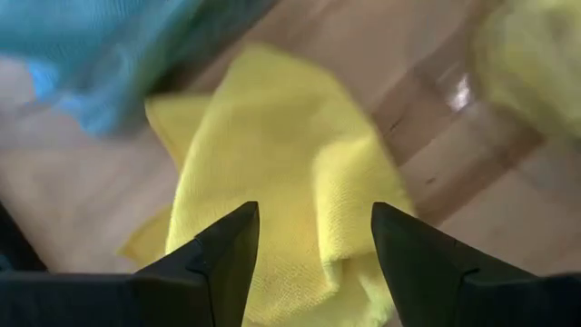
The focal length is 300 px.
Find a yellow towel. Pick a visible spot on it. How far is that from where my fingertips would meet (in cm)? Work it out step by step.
Where the fingertips would meet: pixel (320, 217), depth ≈ 11.0 cm
Yellow towel: pixel (290, 173), depth ≈ 17.6 cm
Ahead = object depth - fingertip depth = 17.6 - 11.0 = 6.6 cm
Right of the fingertips ≈ -1.1 cm
Down from the fingertips ≈ -1.5 cm
Total distance = sqrt(ahead^2 + right^2 + down^2) = sqrt(6.6^2 + (-1.1)^2 + (-1.5)^2) = 6.9 cm
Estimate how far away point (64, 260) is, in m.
0.223
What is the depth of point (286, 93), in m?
0.174
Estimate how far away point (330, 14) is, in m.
0.198
